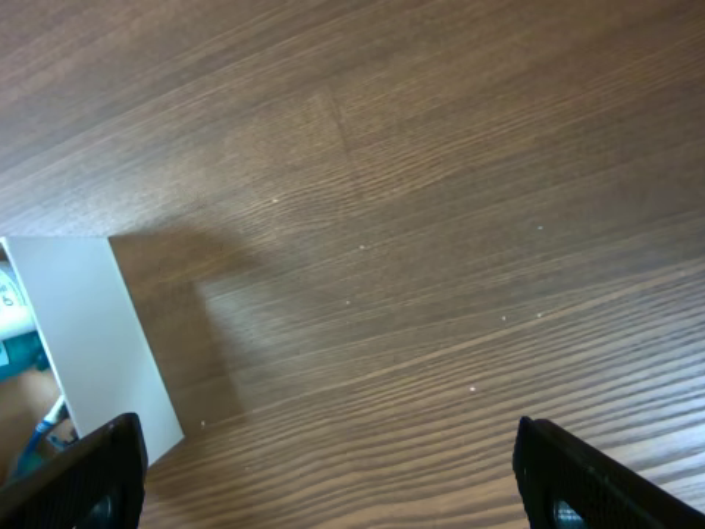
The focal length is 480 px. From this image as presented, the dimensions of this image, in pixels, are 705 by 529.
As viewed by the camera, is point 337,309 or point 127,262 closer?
point 337,309

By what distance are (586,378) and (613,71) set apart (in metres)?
0.22

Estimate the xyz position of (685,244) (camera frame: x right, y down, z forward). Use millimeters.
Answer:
(231, -14, 334)

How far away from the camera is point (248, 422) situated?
1.278 ft

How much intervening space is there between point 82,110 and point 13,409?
0.28 m

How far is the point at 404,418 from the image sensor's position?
1.214ft

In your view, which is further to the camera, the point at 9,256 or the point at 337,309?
the point at 337,309

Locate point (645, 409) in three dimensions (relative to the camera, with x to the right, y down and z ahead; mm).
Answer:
(210, 104, 343)

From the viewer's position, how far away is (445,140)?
35.5cm

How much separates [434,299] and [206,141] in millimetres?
221

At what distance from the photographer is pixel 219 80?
14.97 inches

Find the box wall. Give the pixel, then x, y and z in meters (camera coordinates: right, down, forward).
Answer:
(105, 338), at (-0.186, 0.056, 0.353)

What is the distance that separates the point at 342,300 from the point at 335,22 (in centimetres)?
21.4

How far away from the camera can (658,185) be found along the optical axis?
0.34 metres

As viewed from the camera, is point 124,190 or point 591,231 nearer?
point 591,231

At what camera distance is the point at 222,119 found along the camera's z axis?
0.38 metres

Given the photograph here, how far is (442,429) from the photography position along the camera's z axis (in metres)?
0.37

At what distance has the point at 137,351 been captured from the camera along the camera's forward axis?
38.2 centimetres
